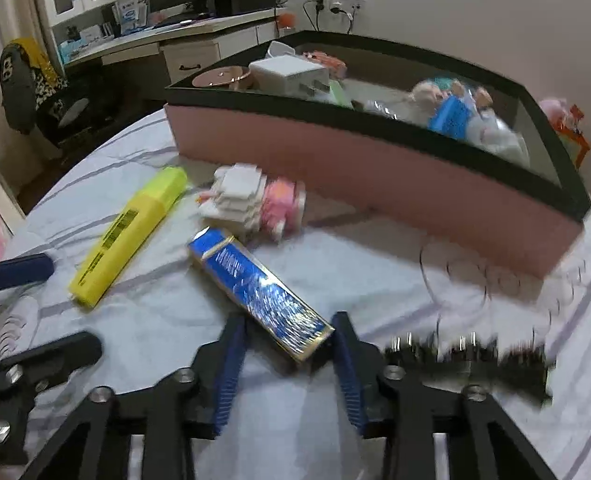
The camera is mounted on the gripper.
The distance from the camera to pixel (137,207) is 15.2 centimetres.
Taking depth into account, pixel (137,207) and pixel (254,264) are 8.5 centimetres apart.
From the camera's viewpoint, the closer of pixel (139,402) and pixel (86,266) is pixel (139,402).
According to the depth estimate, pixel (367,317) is 12.2 centimetres from the camera.
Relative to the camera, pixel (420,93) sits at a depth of 20.5 centimetres.
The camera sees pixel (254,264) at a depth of 12.6 centimetres.
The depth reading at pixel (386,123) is 12.4 centimetres.
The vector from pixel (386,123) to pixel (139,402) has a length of 14.7 centimetres.
